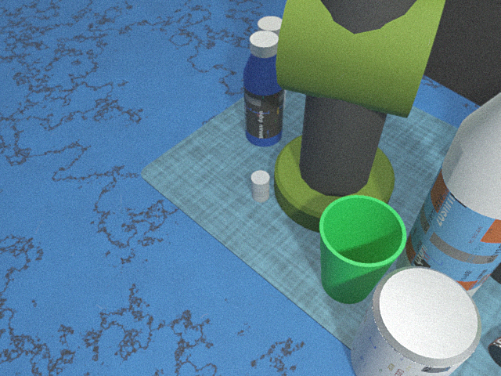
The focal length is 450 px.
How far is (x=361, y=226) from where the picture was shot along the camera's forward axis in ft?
1.383

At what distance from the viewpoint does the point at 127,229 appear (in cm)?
49.6

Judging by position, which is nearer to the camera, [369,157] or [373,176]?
[369,157]

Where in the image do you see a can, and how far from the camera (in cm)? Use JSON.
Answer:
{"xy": [416, 326], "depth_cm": 30.7}

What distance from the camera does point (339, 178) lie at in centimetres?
44.9

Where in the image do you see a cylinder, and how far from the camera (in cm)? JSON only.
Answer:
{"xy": [260, 186], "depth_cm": 48.9}

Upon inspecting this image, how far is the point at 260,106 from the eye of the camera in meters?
0.514

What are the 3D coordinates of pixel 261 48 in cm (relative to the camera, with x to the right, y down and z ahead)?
(1.2, -14.4, 46.4)

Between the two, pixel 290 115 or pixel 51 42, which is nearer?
pixel 290 115

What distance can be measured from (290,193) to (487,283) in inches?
8.43

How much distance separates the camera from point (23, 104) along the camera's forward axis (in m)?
0.630

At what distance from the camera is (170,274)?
0.461 meters

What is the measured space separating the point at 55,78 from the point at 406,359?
60.4cm

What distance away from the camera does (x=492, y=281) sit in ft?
1.462

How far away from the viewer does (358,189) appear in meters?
0.471

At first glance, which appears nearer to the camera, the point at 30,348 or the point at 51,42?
the point at 30,348

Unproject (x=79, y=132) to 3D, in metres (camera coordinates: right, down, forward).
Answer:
(-0.226, -0.073, 0.593)

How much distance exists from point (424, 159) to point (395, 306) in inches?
11.13

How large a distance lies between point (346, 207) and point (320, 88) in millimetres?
110
